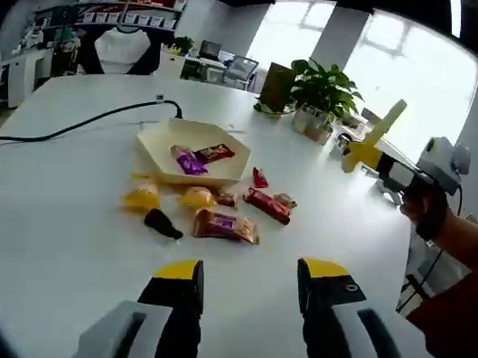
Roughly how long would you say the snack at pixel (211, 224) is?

~8.1 centimeters

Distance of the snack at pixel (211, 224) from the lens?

~21.8 centimeters

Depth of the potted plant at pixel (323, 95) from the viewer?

~73.9 centimeters

